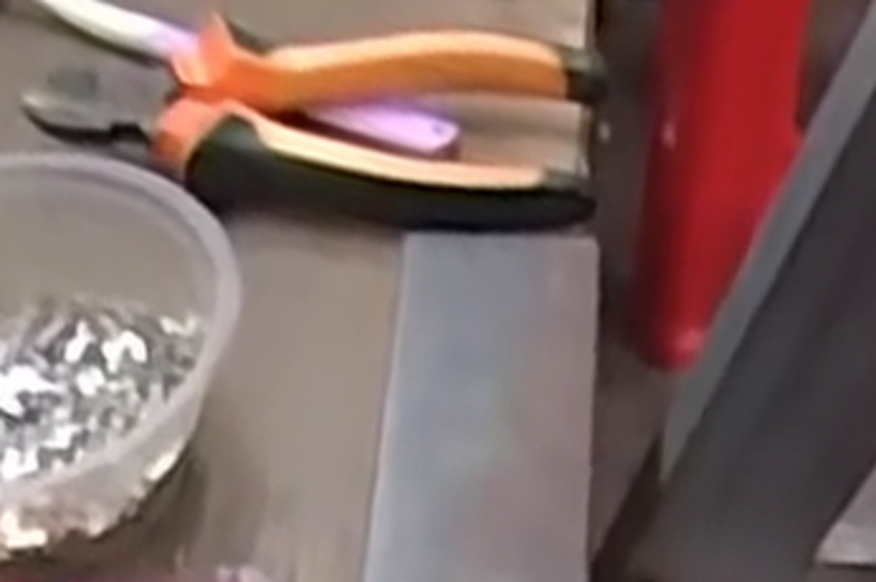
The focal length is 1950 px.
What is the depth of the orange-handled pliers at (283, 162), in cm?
52.0
